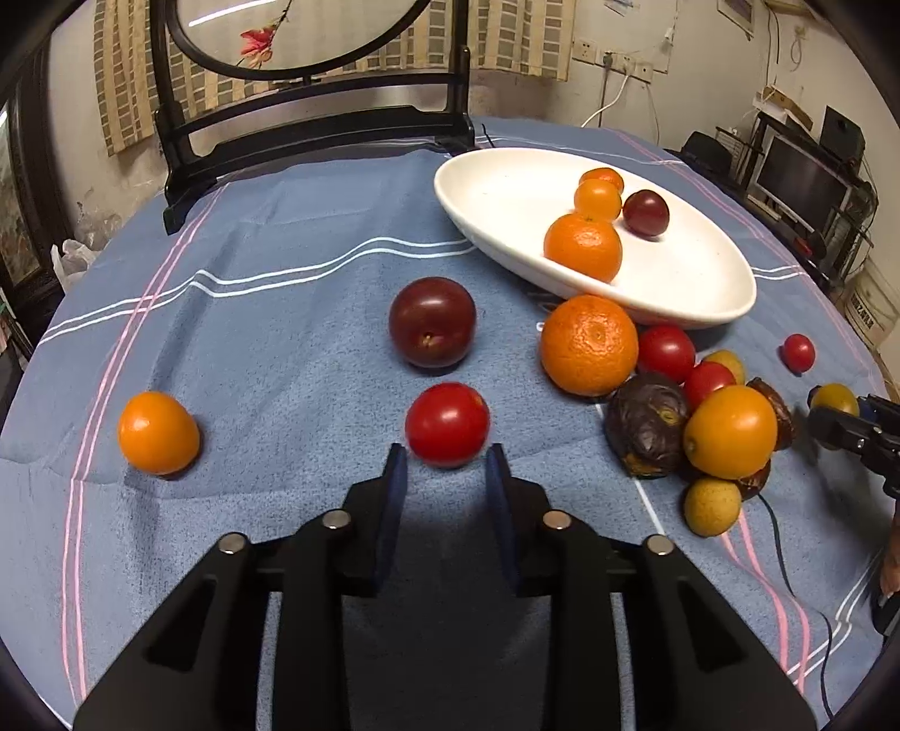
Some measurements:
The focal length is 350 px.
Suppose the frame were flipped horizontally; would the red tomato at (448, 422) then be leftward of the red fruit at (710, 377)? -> no
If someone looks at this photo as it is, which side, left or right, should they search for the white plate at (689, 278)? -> right
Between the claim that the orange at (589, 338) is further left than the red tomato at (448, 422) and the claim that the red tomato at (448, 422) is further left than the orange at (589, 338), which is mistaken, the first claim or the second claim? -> the first claim
